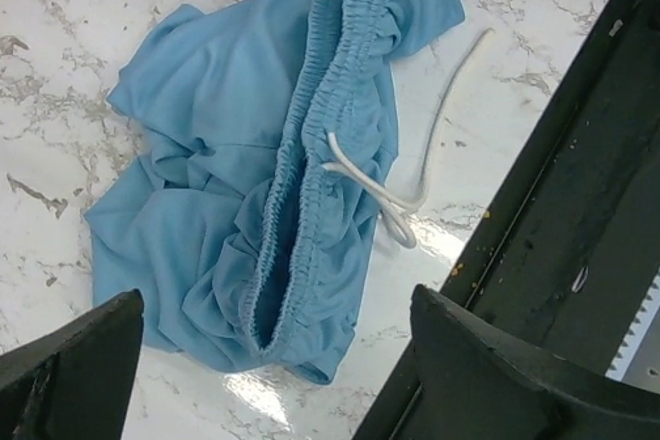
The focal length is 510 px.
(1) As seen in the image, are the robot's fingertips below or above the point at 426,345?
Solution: The robot's fingertips appear above the point at 426,345 in the image.
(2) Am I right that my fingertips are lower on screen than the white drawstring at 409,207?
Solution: Yes.
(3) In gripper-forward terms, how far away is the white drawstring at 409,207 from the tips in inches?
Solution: 7.4 inches in the pointing direction.
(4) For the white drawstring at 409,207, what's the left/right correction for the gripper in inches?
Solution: Something like 4.0 inches right.
